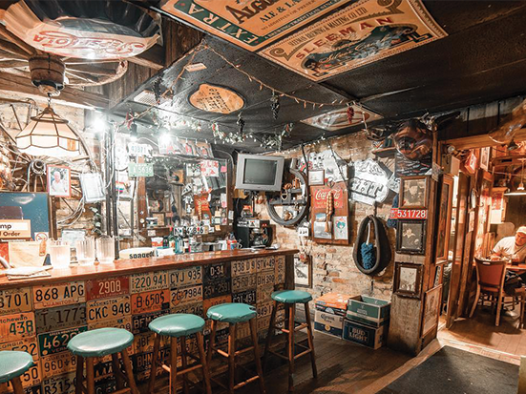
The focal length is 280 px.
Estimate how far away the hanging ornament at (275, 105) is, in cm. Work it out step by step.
Edge pixels: (275, 92), (275, 120)
True size ≈ 29.4 cm
Apparent size = 120 − 92 = 28 px
Distance from the camera = focal length × true size / apparent size = 280 × 29.4 / 28 = 294.0 cm
